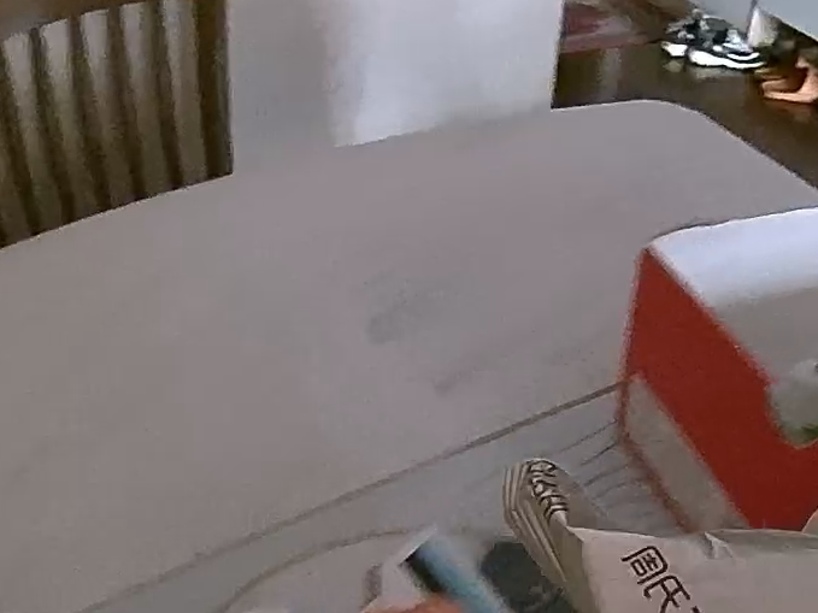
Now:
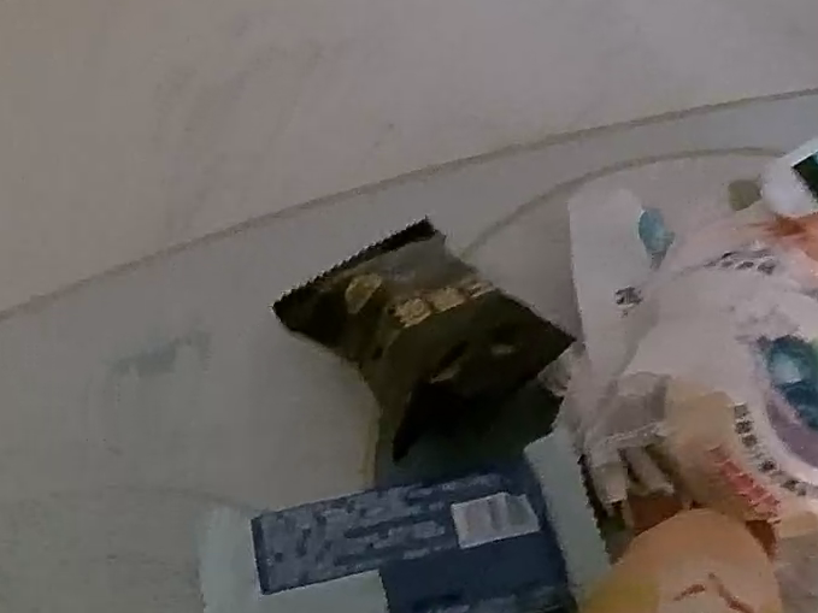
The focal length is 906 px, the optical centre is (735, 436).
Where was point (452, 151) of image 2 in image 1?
[154, 568]
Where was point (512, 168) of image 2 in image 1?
[199, 580]
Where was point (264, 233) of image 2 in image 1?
out of view
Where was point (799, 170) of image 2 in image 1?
[407, 564]
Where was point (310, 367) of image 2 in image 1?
out of view
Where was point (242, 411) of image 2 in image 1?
out of view
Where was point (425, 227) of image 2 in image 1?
out of view
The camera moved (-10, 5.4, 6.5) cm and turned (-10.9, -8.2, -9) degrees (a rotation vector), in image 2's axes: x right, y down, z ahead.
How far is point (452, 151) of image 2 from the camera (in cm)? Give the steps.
Same point in image 1: (154, 568)
Lens distortion: too large to triangulate
Estimated depth ≈ 29.0 cm
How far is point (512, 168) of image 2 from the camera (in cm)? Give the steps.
Same point in image 1: (199, 580)
Lens distortion: too large to triangulate
Estimated depth ≈ 29.0 cm
